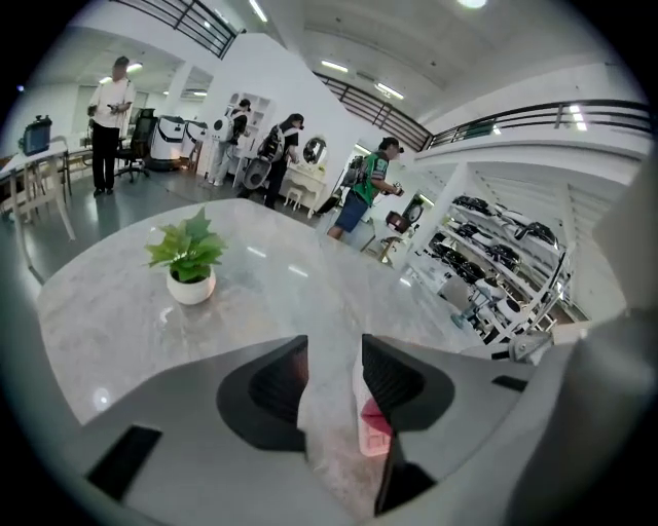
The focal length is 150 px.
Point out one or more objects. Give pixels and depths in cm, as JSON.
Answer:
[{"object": "plant", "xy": [188, 258], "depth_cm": 12.5}]

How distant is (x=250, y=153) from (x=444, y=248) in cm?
406.9

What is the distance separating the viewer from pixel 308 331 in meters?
0.223

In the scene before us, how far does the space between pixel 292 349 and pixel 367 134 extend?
528.3cm

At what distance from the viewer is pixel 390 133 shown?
3.631 meters

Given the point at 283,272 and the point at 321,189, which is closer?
the point at 283,272

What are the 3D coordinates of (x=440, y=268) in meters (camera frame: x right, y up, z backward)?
(1.652, -0.114, -2.104)

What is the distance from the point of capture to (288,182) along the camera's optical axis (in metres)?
2.888

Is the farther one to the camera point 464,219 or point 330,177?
point 330,177

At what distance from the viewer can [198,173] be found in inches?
89.22

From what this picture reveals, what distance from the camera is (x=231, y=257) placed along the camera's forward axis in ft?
0.865

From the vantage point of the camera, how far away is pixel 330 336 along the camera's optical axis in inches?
9.15

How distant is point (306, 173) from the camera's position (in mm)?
2845

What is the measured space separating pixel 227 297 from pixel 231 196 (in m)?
2.888

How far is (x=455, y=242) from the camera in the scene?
2.188m

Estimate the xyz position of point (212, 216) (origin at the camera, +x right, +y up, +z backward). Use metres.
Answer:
(-0.311, 0.117, -0.333)

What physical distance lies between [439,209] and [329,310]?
2.888 m

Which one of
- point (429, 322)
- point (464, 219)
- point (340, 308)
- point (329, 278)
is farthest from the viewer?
point (464, 219)
